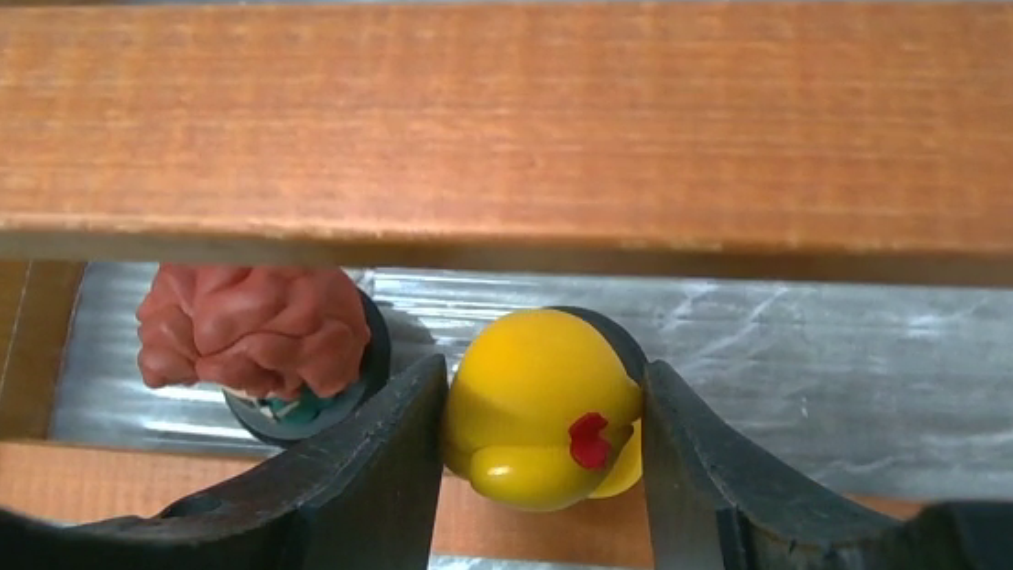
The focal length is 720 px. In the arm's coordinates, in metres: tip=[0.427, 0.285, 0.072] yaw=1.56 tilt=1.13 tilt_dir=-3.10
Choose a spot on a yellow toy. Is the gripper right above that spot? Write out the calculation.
Yellow toy: at (543, 415)
Spot straight below the gripper: (541, 377)
Gap right in the picture ≈ 0.004 m
Gap up in the picture ≈ -0.010 m
Picture right, in the arm's axes = (cos(yaw), sin(yaw)) = (cos(1.56), sin(1.56)) = (0.011, 1.000)
Picture up, in the arm's axes = (-sin(yaw), cos(yaw)) = (-1.000, 0.011)
Move = gap right · picture right + gap up · picture up = 0.004 · (0.011, 1.000) + (-0.010) · (-1.000, 0.011) = (0.010, 0.004) m
Goal = tip + move = (0.427, 0.285) + (0.010, 0.004) = (0.437, 0.289) m
Length of the move = √(0.010² + 0.004²) = 0.011 m
Lined up (within 0.02 m)? 0.011 < 0.02, so yes
